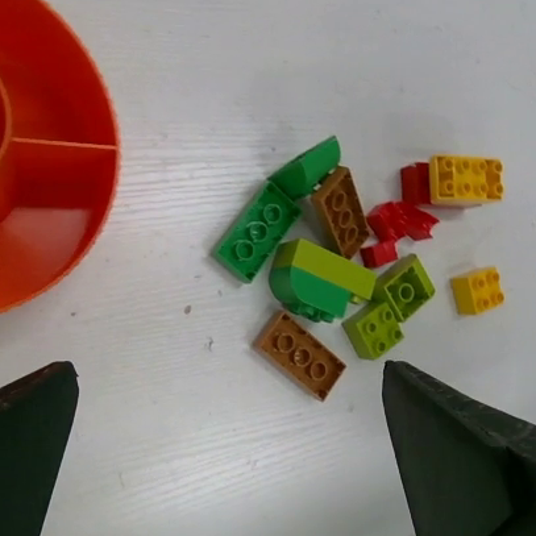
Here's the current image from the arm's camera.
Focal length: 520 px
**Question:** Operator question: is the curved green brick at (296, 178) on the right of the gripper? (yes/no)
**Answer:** Yes.

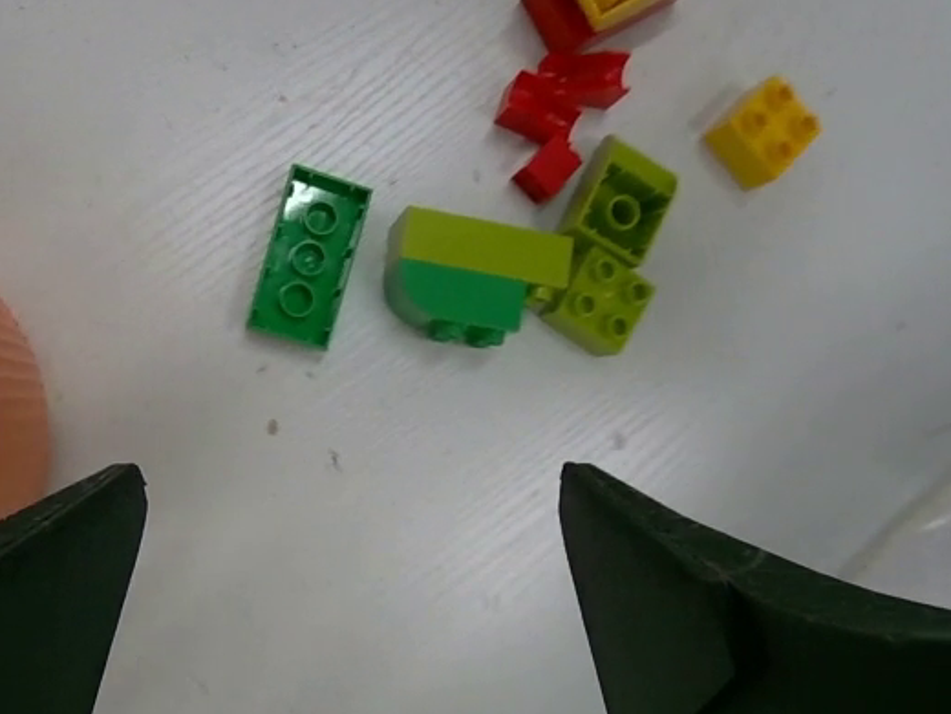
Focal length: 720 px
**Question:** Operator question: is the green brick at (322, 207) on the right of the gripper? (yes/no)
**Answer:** No.

